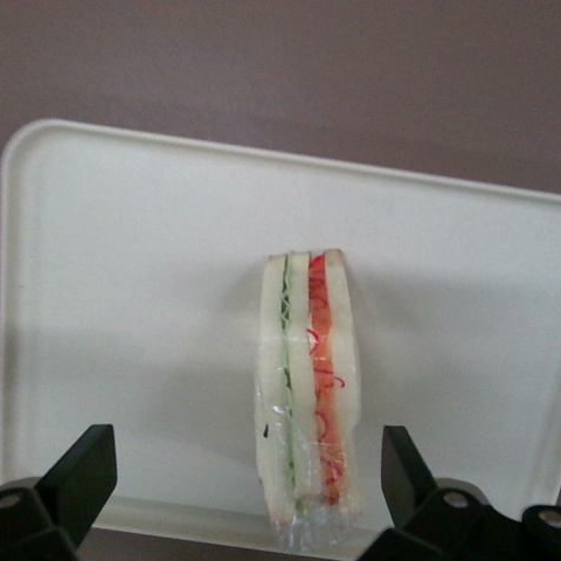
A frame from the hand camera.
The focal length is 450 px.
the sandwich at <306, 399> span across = 0.05m
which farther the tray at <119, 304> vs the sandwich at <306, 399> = the tray
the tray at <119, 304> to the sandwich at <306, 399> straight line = 0.14m
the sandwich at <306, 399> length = 0.14m
